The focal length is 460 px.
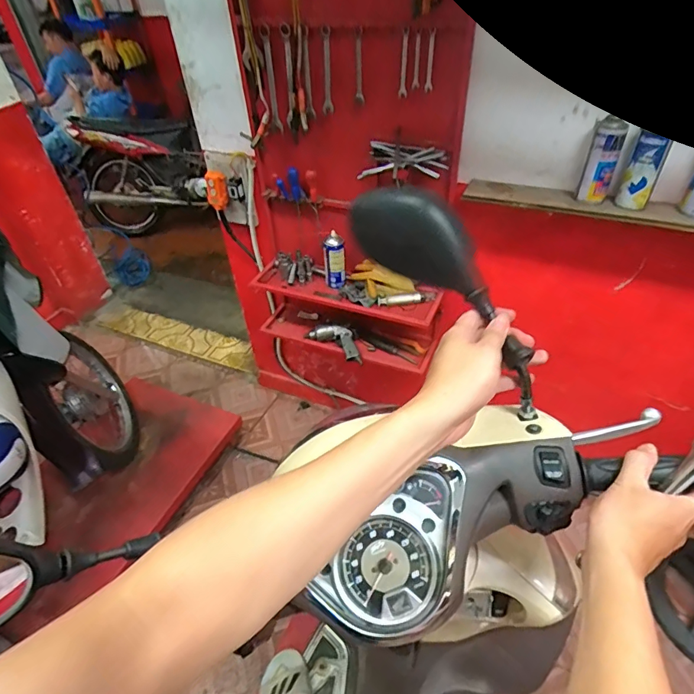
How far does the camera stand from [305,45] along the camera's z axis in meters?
1.089

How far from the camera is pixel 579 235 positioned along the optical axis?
1164 millimetres

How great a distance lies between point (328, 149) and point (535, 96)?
0.511 m

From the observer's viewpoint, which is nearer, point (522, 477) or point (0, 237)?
point (522, 477)

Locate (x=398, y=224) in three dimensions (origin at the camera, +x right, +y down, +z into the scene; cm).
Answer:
(5.2, -12.2, 45.8)

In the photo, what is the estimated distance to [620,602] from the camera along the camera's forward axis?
31.9 cm

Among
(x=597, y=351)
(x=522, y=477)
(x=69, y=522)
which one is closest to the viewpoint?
(x=522, y=477)

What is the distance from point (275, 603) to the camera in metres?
0.321

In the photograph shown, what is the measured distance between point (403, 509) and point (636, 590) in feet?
0.628

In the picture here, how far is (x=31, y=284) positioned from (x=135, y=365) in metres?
0.961

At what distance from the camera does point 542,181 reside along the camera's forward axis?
3.670 feet

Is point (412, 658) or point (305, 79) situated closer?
point (412, 658)

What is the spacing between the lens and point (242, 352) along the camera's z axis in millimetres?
2315

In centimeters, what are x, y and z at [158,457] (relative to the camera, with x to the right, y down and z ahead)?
(-72.0, 42.0, 174.1)

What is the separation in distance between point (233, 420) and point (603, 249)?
4.623 ft

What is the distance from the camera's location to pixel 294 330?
64.25 inches

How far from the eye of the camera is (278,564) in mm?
318

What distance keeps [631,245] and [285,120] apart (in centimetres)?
94.5

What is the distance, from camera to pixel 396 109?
1.100m

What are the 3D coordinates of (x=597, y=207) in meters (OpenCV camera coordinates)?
(0.572, -0.317, 1.041)

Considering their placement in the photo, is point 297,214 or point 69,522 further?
point 69,522

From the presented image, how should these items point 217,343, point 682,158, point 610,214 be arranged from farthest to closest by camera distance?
point 217,343 → point 610,214 → point 682,158

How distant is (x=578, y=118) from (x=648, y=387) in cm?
78.4
